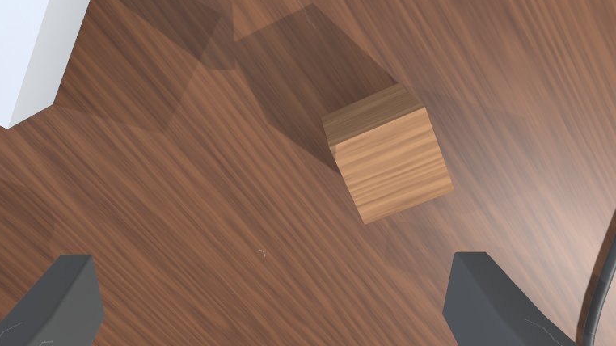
State the distance between the gripper fingertips and the block at pixel (3, 32). In centimeters, please.
Answer: 10.5 cm.
Is the block at pixel (386, 153) inside 2 cm of the manipulator's finger tips? Answer yes or no.
Answer: No.
How far are the fingers' ends from the spot at pixel (556, 181)? In centimeters, please.
Answer: roughly 12.8 cm
Camera view: the spot at pixel (428, 295) left or right of the gripper?
Answer: Going by the photo, right.
Compute the up-down displacement of the spot at pixel (428, 295) from the gripper's pointing axis in the end effector's frame. In centimeters, please.
Answer: Approximately 5.9 cm down.
How far must the jaws travel forward to reach the level of the spot at pixel (428, 295)? In centimeters, please.
Answer: About 6.2 cm, forward only.
